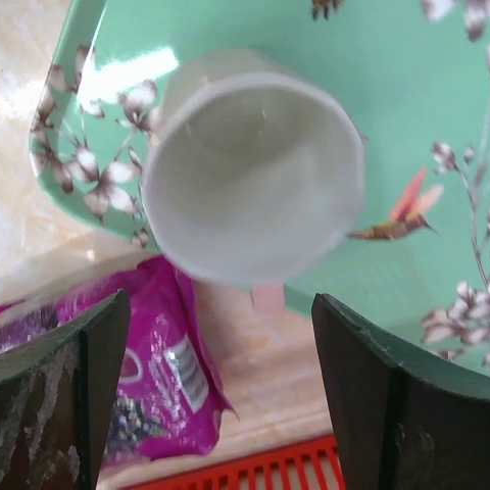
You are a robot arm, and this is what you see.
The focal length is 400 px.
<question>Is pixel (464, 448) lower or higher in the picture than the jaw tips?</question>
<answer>lower</answer>
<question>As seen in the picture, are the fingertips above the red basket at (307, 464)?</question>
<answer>yes</answer>
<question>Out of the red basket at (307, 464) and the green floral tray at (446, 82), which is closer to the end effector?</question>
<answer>the green floral tray</answer>
